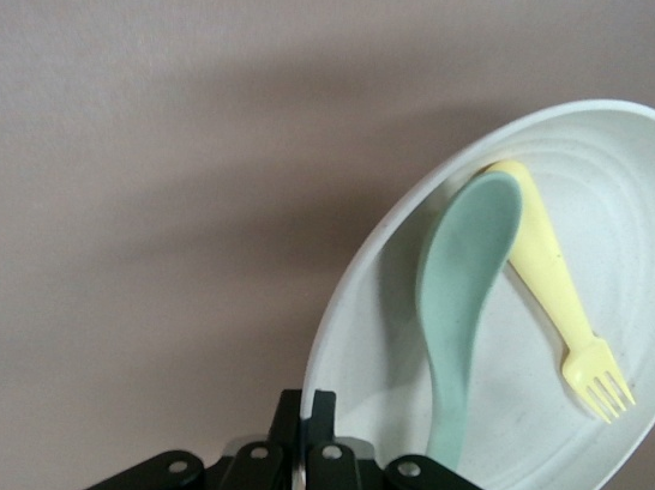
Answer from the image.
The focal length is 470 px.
pixel (365, 412)/pixel (319, 291) farther from lens: Pixel (319, 291).
pixel (235, 151) vs pixel (353, 375) nearer camera: Pixel (353, 375).
pixel (282, 386) z-depth: 13.4 in.
dist pixel (353, 375) to pixel (5, 234): 8.9 in.
distance camera to pixel (5, 234): 10.7 in.
